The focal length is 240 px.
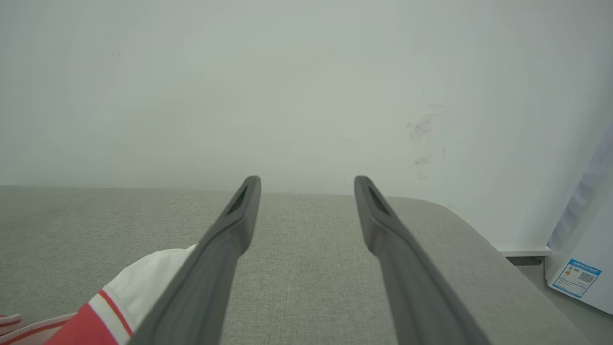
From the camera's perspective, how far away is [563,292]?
726 mm

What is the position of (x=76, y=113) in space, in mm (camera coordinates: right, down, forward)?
(-571, -147, 556)

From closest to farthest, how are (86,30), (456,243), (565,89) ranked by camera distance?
(456,243) → (86,30) → (565,89)

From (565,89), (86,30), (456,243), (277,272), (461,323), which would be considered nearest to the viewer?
(461,323)

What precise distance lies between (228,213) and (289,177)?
554 mm

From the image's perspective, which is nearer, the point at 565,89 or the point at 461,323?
the point at 461,323

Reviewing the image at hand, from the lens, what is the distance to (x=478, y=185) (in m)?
0.674

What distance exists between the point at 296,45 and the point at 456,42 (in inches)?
14.39

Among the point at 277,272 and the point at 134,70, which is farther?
the point at 134,70

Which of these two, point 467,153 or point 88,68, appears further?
point 467,153

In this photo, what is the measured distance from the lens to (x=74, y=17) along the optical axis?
47.8cm

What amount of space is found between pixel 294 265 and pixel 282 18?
0.493 m

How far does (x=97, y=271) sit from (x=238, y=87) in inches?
17.10

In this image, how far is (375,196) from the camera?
9.2 cm

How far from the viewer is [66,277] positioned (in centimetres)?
24.3

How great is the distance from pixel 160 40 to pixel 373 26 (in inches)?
18.53

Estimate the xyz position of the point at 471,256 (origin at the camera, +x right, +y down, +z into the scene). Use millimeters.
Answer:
(235, 119, 334)

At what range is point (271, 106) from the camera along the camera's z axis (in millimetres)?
567

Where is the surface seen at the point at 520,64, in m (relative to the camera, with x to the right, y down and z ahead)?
(0.518, -0.262, 0.548)

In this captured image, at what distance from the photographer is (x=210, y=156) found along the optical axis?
611 mm

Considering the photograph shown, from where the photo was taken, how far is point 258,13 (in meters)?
0.492

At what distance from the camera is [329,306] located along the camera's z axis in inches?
9.58

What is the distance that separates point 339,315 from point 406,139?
0.494 metres
